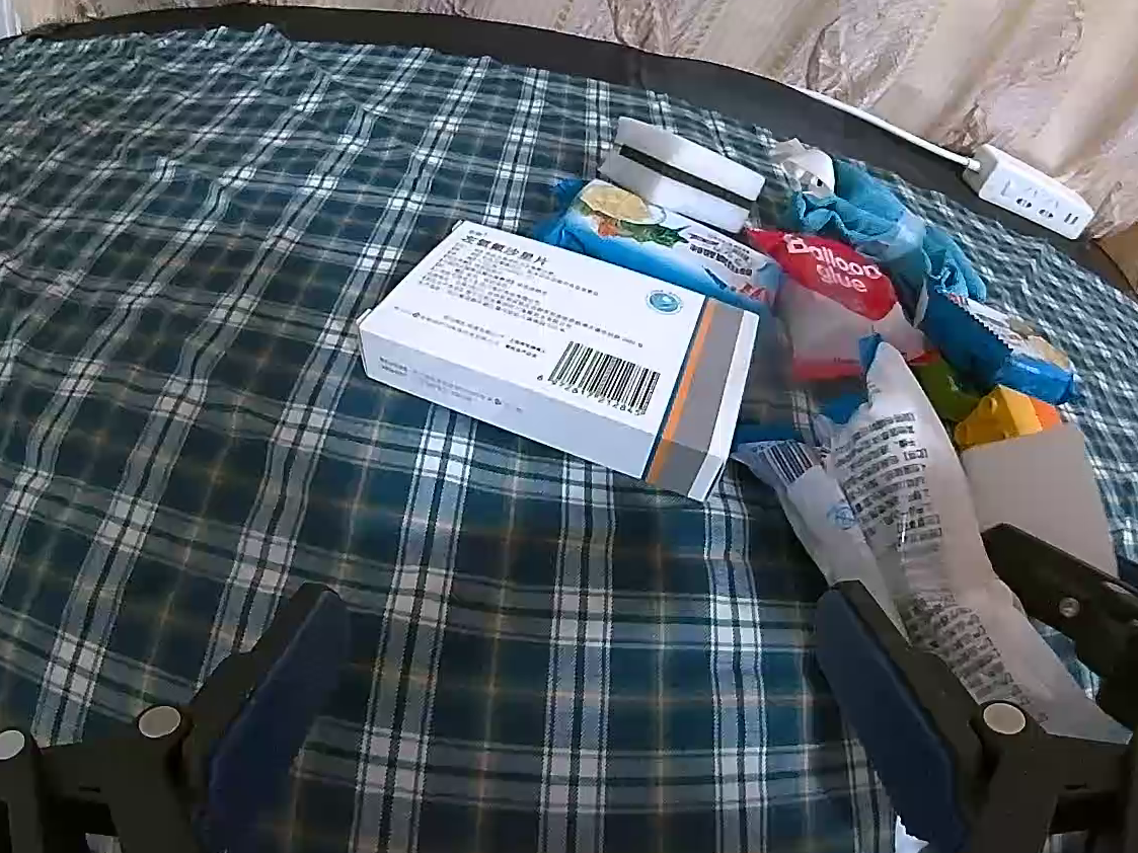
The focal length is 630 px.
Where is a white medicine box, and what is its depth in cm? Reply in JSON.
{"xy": [563, 351], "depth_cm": 16.3}
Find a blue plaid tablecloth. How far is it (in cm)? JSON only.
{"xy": [76, 412], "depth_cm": 13.3}
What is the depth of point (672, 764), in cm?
12.3
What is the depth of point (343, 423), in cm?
15.6
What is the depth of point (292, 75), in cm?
28.1
